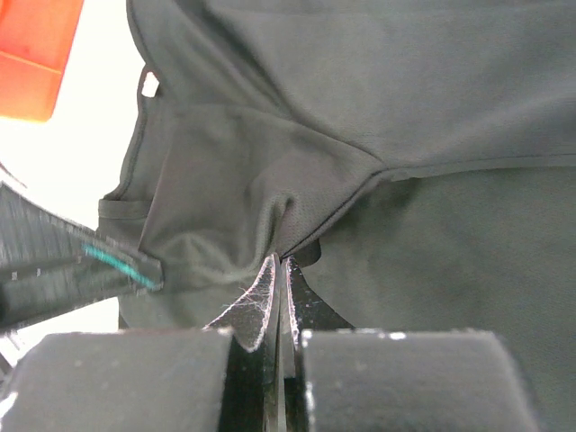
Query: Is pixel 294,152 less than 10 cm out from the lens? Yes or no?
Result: no
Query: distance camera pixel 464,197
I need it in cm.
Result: 16.9 cm
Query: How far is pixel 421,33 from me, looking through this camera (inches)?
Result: 7.1 in
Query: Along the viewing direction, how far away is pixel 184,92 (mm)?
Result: 247 mm
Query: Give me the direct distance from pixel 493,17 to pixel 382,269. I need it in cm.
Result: 13.2 cm
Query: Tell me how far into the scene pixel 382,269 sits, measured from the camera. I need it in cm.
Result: 18.8 cm
